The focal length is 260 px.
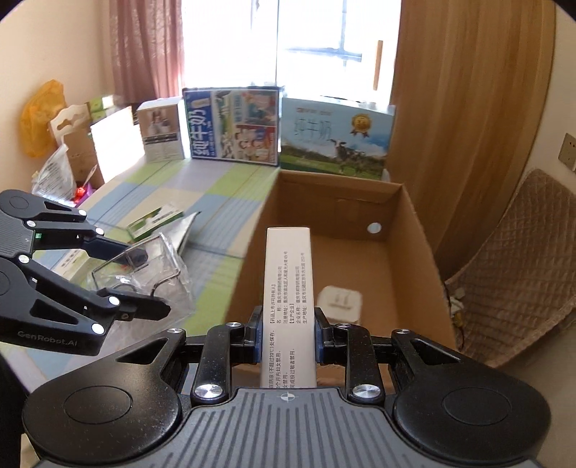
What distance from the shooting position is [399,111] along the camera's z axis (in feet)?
2.014

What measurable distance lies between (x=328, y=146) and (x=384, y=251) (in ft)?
0.972

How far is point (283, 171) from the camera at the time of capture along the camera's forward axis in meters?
0.429

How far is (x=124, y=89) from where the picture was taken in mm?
1483

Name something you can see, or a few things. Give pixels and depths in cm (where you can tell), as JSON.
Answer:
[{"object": "silver foil bag", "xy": [184, 230], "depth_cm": 43.6}, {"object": "long white medicine box", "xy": [288, 288], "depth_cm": 12.9}, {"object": "padded chair", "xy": [522, 252]}, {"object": "checkered table", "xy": [216, 194], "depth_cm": 60.6}, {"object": "green box", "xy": [155, 220], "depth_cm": 48.6}, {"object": "packet", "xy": [144, 266]}]

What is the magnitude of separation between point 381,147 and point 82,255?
0.675 meters

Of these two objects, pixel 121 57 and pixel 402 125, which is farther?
pixel 121 57

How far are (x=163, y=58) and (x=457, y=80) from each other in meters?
1.617

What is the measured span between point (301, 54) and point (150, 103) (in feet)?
4.195

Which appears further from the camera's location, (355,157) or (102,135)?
(102,135)

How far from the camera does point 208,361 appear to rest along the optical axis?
6.9 cm

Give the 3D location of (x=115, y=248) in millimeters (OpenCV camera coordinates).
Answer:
(-157, 0, 212)

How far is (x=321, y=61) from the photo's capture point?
150.3cm

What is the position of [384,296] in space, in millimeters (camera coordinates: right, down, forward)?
(154, 75, 405)

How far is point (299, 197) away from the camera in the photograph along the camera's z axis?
17.83 inches

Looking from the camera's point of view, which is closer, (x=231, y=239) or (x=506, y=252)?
(x=231, y=239)

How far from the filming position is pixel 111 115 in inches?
41.92

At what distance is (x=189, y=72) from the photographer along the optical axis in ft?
4.499
